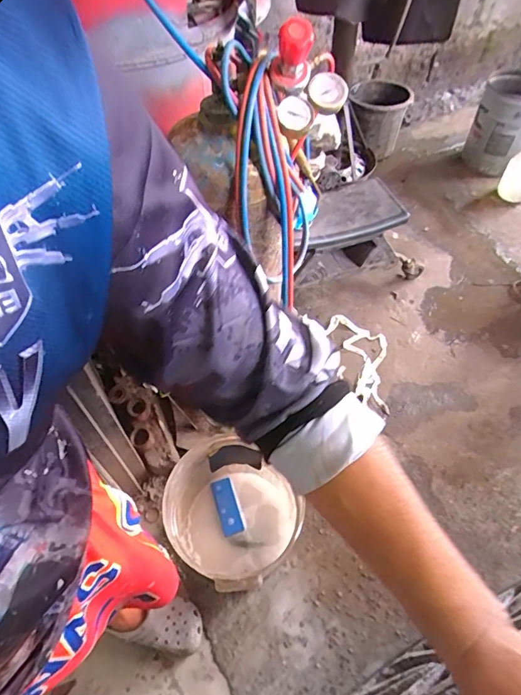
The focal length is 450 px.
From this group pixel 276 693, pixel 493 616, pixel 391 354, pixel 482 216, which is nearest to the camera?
pixel 493 616

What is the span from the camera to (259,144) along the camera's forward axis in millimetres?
802

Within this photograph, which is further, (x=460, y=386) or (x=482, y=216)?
(x=482, y=216)

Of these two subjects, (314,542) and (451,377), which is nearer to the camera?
(314,542)

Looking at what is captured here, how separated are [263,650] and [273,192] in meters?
1.069

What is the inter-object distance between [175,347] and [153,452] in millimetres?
1105

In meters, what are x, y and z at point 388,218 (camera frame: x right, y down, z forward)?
(0.433, -0.436, 1.514)

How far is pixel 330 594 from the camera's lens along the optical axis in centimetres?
117.6

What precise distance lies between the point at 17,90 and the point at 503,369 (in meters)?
1.664

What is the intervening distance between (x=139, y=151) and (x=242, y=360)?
0.464 ft

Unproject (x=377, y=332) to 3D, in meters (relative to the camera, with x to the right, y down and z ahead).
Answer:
(0.450, -0.060, 1.726)

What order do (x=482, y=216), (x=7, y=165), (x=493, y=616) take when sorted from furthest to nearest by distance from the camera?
(x=482, y=216)
(x=493, y=616)
(x=7, y=165)

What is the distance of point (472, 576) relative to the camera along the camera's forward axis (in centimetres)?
32.2

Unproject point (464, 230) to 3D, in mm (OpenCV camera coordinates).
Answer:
(939, -538, 2060)

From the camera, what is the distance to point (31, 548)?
0.344m

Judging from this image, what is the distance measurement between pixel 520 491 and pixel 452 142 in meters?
1.913

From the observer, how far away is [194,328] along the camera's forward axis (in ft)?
0.886

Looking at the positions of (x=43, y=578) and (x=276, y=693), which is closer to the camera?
(x=43, y=578)

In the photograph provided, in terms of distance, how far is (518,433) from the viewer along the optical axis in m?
1.422

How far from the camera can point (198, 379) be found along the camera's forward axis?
11.63 inches

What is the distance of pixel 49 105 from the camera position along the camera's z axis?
16.7cm

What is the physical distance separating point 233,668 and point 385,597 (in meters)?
0.410

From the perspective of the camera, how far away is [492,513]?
129.8 cm
